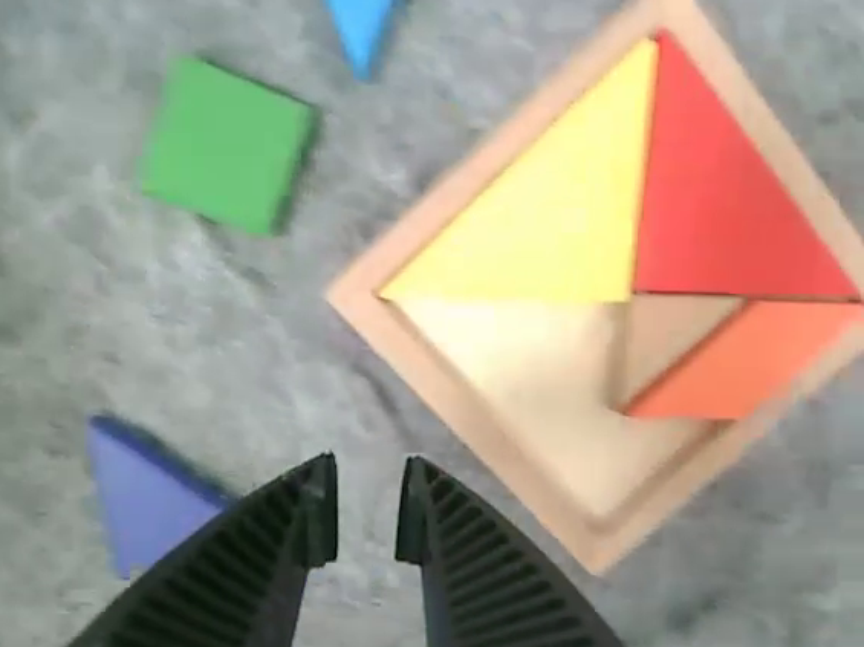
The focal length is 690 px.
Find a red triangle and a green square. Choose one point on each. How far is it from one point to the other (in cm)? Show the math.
Red triangle: at (717, 198), depth ≈ 18.5 cm
Green square: at (224, 146), depth ≈ 17.8 cm
Offset across the image ≈ 13.0 cm
Depth offset = 18.5 - 17.8 = 0.7 cm
Total distance = √(offset across the image² + depth offset²) = √(13.0² + 0.7²) = 13.0 cm
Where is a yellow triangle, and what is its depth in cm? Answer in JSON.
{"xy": [558, 213], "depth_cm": 18.4}
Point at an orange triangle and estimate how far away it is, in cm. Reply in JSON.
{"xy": [742, 360], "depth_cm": 19.7}
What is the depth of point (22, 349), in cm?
19.0
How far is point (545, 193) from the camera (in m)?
0.18
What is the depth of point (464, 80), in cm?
18.6
